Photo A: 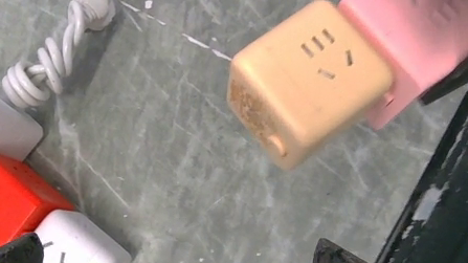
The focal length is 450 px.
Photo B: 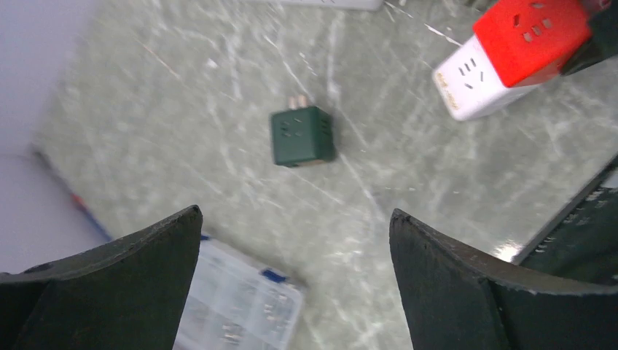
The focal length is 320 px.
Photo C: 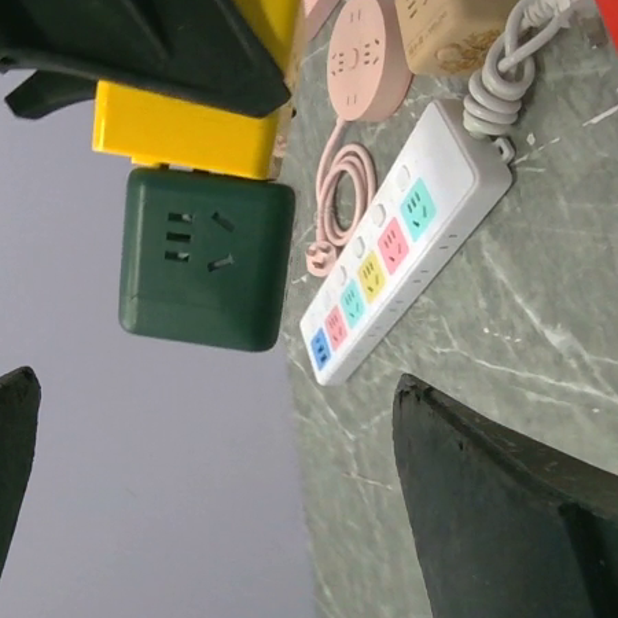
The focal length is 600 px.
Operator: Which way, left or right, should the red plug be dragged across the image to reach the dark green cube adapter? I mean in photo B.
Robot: left
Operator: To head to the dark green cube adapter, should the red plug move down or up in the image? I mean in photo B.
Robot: down
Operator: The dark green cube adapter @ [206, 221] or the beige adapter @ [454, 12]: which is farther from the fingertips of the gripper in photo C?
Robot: the beige adapter
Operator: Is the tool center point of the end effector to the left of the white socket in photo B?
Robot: yes
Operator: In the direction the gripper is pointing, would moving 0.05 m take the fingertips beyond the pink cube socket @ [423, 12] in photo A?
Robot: no
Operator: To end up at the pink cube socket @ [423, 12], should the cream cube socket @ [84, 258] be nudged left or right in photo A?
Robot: right
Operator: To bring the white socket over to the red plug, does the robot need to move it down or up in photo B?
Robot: up
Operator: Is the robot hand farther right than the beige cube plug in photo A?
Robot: no
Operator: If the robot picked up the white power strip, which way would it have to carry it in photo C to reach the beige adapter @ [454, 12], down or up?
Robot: up
